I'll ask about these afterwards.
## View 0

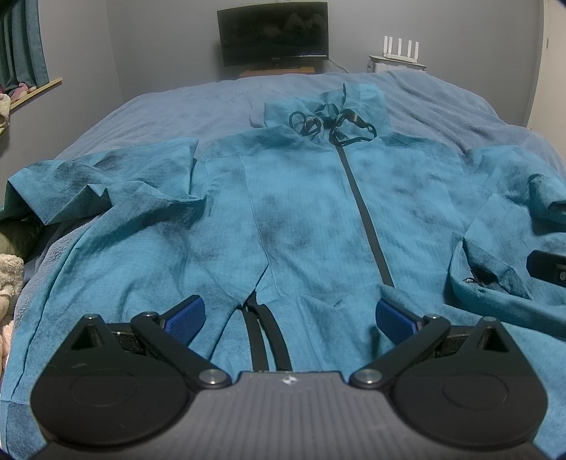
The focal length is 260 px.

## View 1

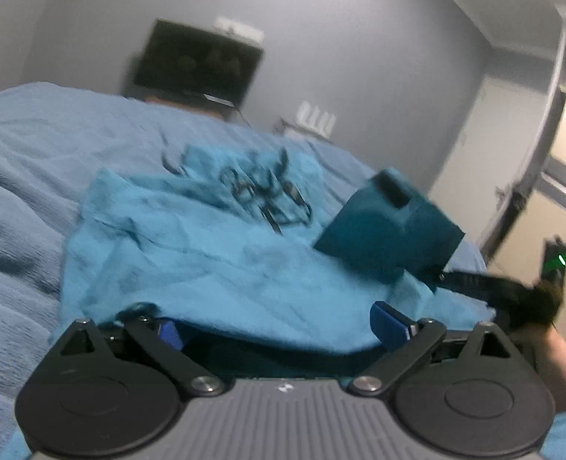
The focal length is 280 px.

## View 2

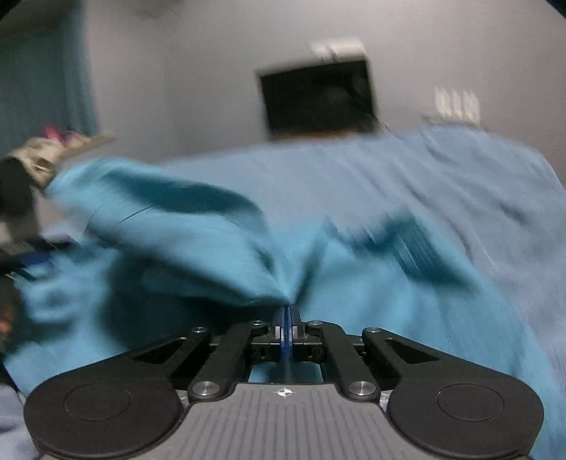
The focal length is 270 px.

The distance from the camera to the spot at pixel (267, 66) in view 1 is 183cm.
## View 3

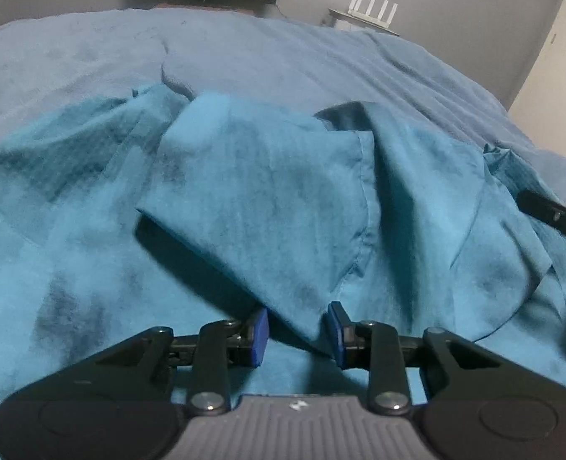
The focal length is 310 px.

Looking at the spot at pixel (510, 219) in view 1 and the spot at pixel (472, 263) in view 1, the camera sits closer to the spot at pixel (472, 263) in view 1.
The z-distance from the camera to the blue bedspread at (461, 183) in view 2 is 41cm.
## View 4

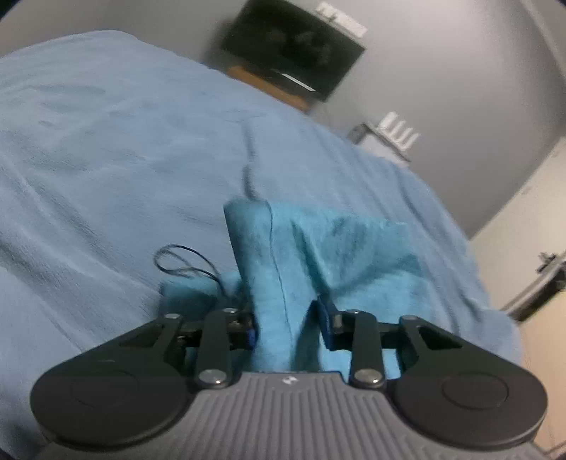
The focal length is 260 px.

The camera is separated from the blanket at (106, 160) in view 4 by 28cm.
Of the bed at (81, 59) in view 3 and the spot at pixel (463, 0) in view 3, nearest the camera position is the bed at (81, 59) in view 3.
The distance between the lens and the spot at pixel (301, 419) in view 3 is 6cm.
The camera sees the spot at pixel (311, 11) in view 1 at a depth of 167cm.
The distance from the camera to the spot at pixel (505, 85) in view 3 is 203cm.
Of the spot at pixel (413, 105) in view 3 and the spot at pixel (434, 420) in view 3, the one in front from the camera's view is the spot at pixel (434, 420) in view 3.
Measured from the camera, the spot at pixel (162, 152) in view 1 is 54cm away.
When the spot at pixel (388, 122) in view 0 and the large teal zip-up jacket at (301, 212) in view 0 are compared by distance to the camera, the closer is the large teal zip-up jacket at (301, 212) in view 0.
